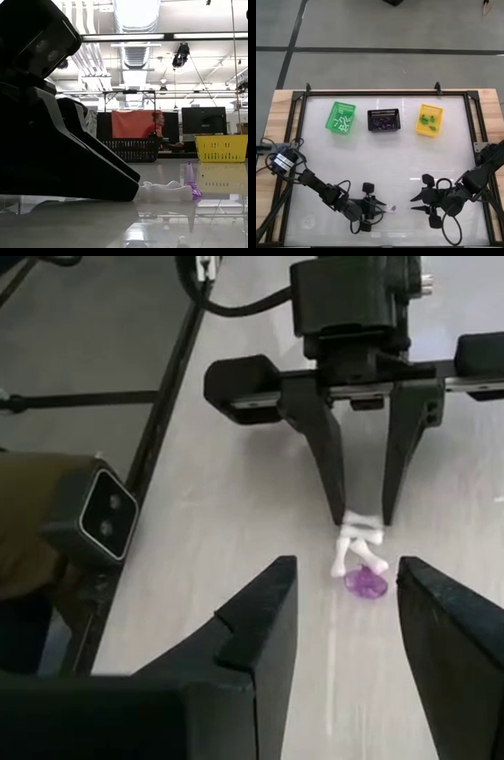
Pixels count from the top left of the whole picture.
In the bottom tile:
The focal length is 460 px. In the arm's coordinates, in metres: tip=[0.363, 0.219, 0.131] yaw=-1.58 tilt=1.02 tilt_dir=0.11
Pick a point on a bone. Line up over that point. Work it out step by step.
Bone: pixel (363, 534)
Spot straight below the gripper: (389, 710)
Error right in the image ≈ -0.006 m
Error up in the image ≈ 0.095 m
Image right, in the arm's axes = (cos(yaw), sin(yaw)) = (cos(-1.58), sin(-1.58)) = (-0.009, -1.000)
Image up, in the arm's axes = (-sin(yaw), cos(yaw)) = (1.000, -0.009)
Move = error right × image right + error up × image up = -0.006 × (-0.009, -1.000) + 0.095 × (1.000, -0.009) = (0.095, 0.005) m
Target = tip + move = (0.363, 0.219) + (0.095, 0.005) = (0.458, 0.224) m
Distance to move = √(0.095² + 0.005²) = 0.095 m
Lined up to begin with (within 0.02 m)? 0.095 ≥ 0.02, so no
